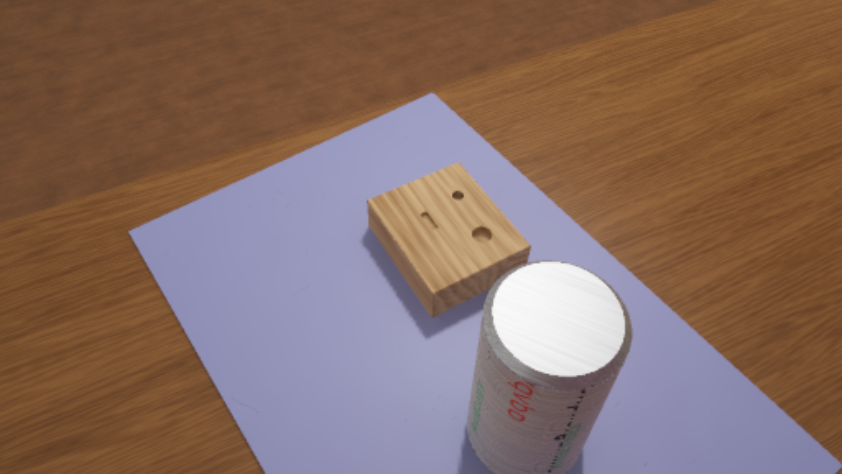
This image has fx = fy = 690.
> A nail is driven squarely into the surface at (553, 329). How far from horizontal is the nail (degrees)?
90 degrees
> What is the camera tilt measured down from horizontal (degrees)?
52 degrees
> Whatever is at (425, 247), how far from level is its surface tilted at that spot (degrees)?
0 degrees
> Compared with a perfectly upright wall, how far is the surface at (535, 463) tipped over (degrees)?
0 degrees
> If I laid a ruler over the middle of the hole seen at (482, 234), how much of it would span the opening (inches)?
0.5 inches
